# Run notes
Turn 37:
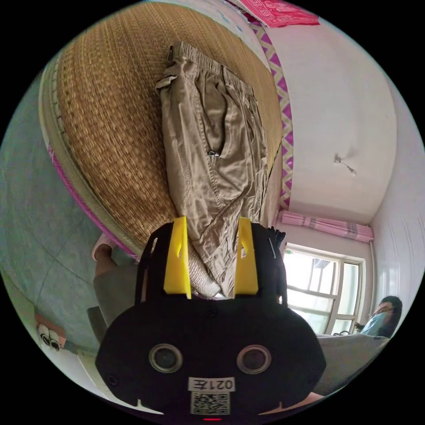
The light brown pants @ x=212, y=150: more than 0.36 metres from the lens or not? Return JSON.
{"answer": false}
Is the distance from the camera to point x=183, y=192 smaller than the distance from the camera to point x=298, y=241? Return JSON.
{"answer": true}
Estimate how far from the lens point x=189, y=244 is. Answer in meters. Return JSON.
{"answer_m": 0.210}
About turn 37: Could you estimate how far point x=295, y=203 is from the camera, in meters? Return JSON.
{"answer_m": 2.094}
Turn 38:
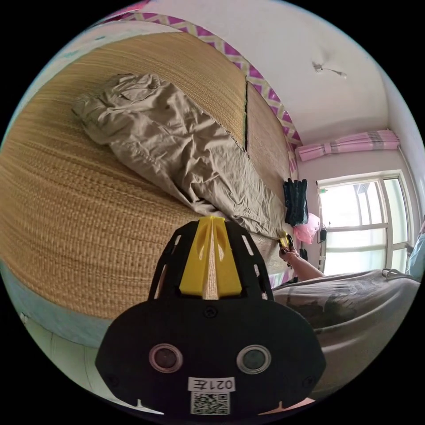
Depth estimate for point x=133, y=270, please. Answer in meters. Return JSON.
{"answer_m": 0.203}
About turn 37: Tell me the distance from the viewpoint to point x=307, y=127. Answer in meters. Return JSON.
{"answer_m": 1.119}
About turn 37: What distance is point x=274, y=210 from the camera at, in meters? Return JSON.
{"answer_m": 1.492}
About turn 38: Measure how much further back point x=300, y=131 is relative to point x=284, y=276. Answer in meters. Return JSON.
{"answer_m": 0.580}
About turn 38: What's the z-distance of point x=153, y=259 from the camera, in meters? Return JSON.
{"answer_m": 0.234}
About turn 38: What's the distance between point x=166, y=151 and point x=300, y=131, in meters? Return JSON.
{"answer_m": 2.198}
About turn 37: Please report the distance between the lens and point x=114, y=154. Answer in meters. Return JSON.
{"answer_m": 0.093}
